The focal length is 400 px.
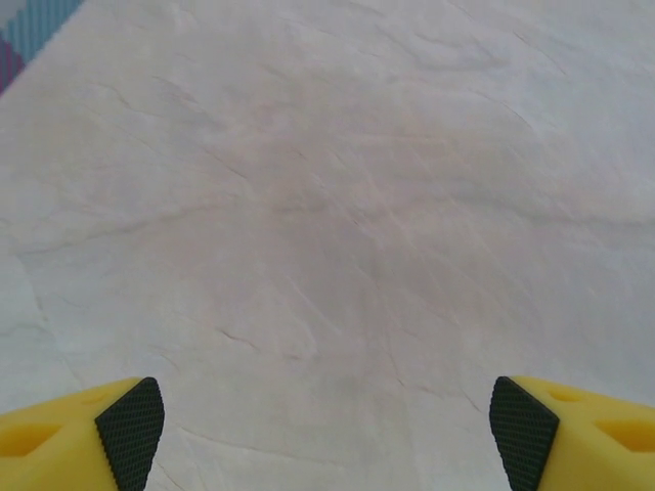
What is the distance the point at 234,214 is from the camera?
0.830 feet

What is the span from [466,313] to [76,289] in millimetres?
230

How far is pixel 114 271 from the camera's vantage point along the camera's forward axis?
242 mm

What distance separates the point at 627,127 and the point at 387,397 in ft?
0.78

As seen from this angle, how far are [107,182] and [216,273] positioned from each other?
3.95 inches

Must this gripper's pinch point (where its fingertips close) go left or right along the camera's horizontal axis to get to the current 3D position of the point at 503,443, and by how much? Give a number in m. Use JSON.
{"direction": "right", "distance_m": 0.039}

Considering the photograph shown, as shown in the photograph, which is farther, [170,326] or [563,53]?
[563,53]

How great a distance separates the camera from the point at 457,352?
0.22 meters

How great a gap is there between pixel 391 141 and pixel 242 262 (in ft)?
0.41

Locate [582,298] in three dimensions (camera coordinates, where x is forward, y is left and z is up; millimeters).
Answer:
(228, -150, -30)

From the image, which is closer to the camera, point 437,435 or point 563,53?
point 437,435

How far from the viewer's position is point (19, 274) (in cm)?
24.3

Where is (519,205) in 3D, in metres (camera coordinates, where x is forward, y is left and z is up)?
(0.249, -0.123, 0.026)

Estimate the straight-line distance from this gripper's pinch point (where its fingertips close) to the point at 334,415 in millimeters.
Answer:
130

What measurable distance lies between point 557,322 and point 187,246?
22.0 centimetres

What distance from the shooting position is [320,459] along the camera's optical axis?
20.4 cm

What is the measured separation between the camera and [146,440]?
0.09m

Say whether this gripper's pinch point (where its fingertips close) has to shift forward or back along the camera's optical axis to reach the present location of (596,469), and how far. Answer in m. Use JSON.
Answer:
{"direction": "back", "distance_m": 0.033}

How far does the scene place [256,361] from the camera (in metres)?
0.22

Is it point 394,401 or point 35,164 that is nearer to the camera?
point 394,401

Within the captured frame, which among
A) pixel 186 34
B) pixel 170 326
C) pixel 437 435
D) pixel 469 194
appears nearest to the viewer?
pixel 437 435

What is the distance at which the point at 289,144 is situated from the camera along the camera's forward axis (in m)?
0.27

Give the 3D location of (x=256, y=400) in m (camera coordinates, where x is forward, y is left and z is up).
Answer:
(0.215, 0.035, -0.082)

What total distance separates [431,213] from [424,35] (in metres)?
0.15

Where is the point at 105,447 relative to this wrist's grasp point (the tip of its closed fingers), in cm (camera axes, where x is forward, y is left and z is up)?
(-2.1, 4.0, -0.1)

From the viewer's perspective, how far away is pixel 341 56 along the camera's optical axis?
0.29m

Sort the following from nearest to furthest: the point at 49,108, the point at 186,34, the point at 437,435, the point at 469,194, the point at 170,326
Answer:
the point at 437,435, the point at 170,326, the point at 469,194, the point at 49,108, the point at 186,34
